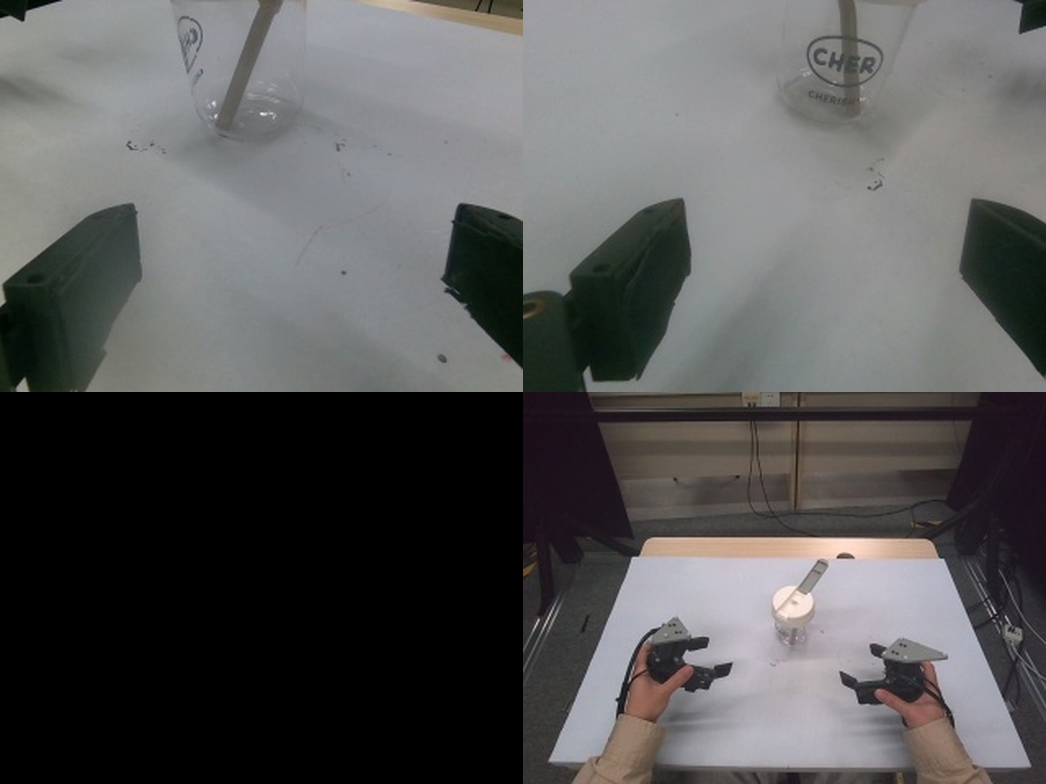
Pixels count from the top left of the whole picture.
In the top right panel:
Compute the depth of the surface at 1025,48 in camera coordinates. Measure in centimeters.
37 cm from the camera.
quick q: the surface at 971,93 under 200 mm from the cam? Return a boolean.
False
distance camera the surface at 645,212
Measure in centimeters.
Its depth is about 9 cm.
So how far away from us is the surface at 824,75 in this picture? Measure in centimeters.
Approximately 20 cm.
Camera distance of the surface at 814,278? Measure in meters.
Depth: 0.17 m.
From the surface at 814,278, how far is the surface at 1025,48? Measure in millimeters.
The distance is about 373 mm.
